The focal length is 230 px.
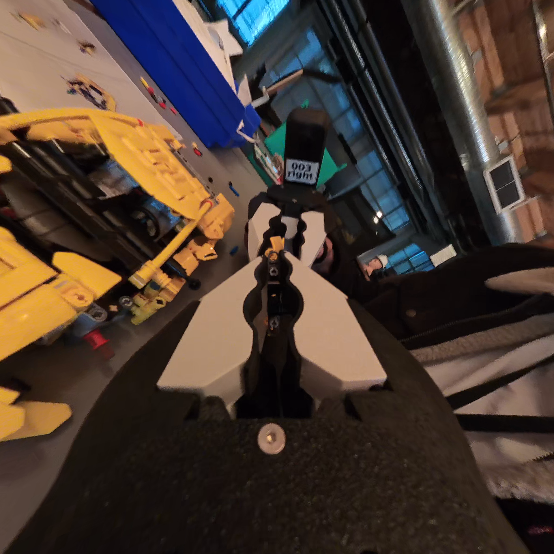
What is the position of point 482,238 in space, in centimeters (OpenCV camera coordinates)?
(369.9, -69.5, 419.4)

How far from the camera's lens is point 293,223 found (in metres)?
0.280

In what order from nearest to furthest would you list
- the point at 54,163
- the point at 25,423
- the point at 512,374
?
the point at 25,423 < the point at 54,163 < the point at 512,374

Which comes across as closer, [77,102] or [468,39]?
[77,102]

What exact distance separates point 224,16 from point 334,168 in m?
5.926

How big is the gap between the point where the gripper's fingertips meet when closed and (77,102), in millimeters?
228

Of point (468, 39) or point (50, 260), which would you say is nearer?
point (50, 260)

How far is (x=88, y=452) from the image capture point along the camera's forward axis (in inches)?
2.00

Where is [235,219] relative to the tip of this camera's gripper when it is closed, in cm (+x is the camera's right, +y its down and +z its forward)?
(-6.8, -8.0, 22.6)

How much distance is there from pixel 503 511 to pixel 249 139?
676 millimetres

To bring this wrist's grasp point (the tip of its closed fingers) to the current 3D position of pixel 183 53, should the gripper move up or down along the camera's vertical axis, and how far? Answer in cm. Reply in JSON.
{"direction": "up", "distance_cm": 34.7}

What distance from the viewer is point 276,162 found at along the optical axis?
1.184m

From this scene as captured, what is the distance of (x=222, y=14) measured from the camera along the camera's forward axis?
4.684 meters

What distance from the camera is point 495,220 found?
3405 mm

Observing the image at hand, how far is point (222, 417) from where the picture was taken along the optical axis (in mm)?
56

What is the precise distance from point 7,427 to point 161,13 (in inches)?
21.15

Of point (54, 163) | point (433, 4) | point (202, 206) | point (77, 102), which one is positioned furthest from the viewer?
point (433, 4)

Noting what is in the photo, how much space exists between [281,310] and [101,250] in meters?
0.096

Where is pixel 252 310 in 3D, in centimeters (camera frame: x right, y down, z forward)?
(-1.0, 1.4, 9.9)

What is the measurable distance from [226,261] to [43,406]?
0.207m

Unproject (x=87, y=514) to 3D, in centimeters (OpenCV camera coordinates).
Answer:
(-3.2, 4.1, 4.0)

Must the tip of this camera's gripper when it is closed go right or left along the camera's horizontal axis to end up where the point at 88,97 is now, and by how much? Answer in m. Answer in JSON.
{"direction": "left", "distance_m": 0.179}

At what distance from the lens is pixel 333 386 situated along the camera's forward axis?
0.065 meters

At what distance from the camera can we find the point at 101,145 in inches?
5.74

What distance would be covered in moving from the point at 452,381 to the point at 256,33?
7.149 metres

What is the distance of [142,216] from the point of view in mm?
145

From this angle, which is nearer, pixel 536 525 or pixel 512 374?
pixel 536 525
